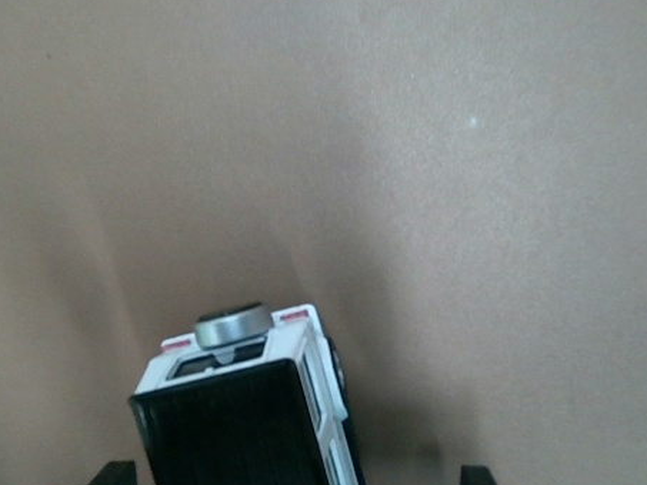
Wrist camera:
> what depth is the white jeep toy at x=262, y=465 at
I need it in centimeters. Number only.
12.4
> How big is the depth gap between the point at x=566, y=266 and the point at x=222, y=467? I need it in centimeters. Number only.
5.3
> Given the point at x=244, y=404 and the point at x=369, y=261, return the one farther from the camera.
point at x=369, y=261
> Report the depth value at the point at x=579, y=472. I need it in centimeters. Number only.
17.9
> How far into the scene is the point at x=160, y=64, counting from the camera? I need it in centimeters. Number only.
18.2
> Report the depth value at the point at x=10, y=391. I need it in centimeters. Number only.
18.9
